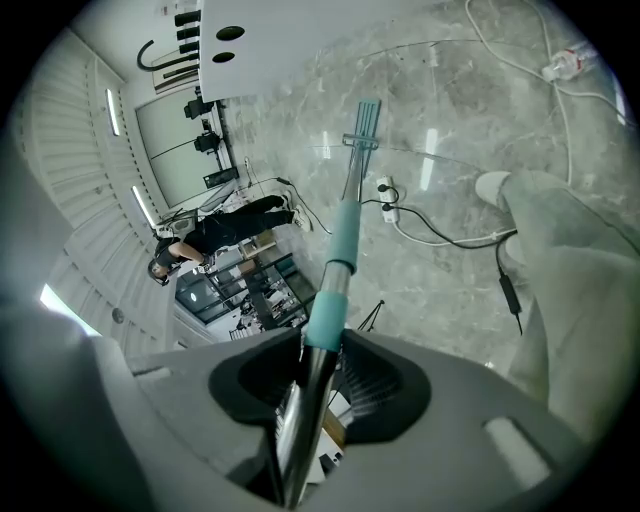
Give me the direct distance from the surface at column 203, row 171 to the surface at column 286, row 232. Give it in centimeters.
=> 405.2
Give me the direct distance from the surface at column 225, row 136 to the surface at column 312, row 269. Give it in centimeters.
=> 478.2
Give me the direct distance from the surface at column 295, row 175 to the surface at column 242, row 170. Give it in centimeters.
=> 295.8
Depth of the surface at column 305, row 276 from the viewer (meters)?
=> 2.591
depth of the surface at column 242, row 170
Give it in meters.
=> 3.240
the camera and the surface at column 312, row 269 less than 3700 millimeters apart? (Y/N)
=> Y
